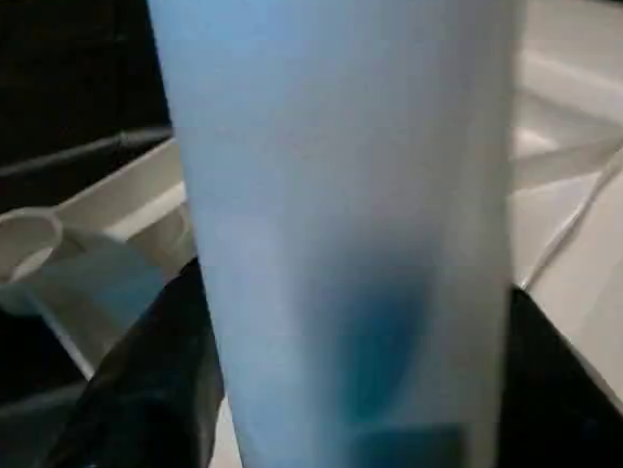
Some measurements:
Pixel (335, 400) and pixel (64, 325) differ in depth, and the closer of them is pixel (335, 400).
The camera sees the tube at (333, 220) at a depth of 5.2 centimeters.
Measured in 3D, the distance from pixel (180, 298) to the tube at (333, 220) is 3.8 centimeters.
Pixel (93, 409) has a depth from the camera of 5.7 centimeters.
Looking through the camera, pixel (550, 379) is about 6.3 centimeters away.
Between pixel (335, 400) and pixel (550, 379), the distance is 3.2 centimeters.
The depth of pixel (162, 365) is 6.3 centimeters.
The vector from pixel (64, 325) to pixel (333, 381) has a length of 20.8 centimeters.
